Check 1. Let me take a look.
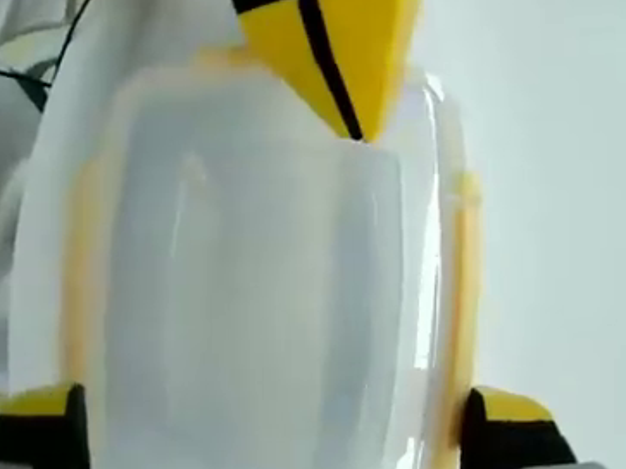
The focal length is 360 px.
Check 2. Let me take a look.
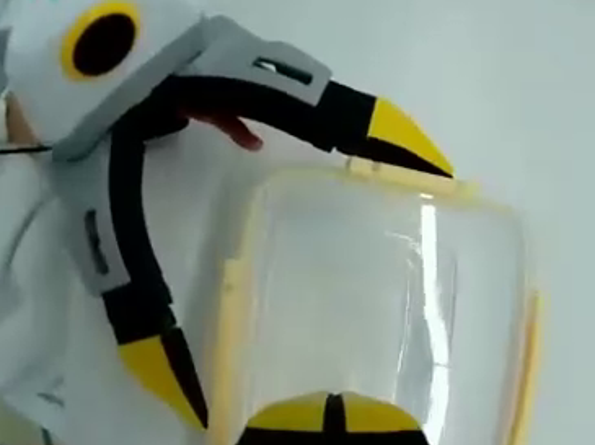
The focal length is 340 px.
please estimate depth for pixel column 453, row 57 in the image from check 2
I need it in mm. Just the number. 252
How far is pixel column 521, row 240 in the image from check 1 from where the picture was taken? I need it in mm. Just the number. 194
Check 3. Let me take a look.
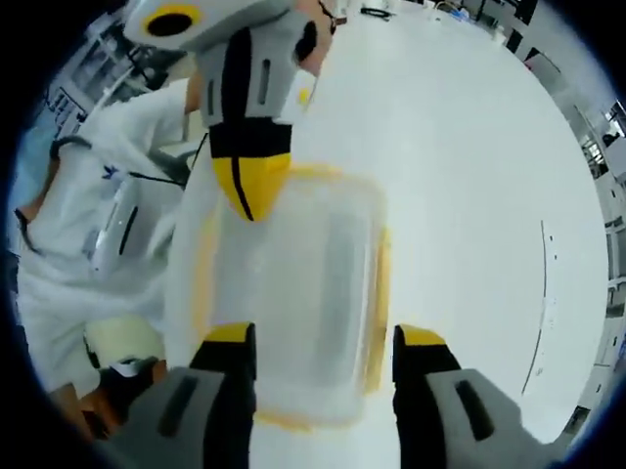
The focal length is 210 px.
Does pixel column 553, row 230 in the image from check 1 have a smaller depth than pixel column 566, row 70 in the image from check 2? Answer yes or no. Yes.
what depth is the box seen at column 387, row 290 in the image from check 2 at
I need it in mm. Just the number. 205
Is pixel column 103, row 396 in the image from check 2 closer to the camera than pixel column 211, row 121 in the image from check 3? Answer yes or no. No.
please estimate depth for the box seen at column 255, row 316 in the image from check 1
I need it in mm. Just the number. 190
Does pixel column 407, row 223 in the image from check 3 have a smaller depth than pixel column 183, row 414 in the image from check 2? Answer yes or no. No.
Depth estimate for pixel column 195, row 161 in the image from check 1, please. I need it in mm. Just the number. 204
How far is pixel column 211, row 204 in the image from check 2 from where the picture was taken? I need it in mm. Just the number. 211
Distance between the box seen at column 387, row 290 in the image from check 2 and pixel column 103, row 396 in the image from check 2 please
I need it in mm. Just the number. 202
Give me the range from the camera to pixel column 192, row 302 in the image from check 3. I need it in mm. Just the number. 211
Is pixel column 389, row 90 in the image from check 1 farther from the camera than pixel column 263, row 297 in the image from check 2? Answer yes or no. No.
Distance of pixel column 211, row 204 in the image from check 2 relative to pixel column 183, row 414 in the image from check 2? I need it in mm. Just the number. 129
